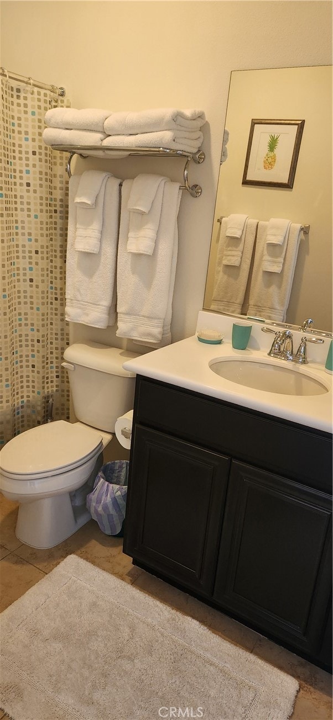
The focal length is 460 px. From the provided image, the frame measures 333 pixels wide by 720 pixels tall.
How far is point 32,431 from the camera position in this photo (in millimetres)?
1885

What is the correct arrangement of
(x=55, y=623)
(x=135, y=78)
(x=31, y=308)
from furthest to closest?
(x=31, y=308), (x=135, y=78), (x=55, y=623)

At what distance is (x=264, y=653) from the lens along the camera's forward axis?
1449 millimetres

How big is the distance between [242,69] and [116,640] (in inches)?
74.6

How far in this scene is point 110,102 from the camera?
1.84 metres

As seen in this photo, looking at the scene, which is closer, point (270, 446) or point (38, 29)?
point (270, 446)

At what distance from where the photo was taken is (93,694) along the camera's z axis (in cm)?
127

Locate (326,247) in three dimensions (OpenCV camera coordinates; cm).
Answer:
(52, -37, 150)

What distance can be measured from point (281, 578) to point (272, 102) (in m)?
1.49

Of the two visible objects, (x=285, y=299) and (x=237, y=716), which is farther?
(x=285, y=299)

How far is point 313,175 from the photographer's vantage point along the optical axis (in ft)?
4.85

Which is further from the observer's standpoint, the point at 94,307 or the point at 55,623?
the point at 94,307

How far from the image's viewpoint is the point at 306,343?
5.23ft

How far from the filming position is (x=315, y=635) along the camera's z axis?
4.33 feet

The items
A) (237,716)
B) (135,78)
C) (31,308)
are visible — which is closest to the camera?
(237,716)

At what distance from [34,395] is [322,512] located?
4.97 ft

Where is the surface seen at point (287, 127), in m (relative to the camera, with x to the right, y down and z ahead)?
(0.39, -0.75, 1.49)

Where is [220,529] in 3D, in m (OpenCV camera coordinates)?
(0.17, 0.53, 1.43)

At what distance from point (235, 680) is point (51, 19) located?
249cm

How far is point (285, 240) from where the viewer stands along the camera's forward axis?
5.13 ft

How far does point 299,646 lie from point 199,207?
1.51 meters

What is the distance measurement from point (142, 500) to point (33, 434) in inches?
22.3

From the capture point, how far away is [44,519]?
177cm
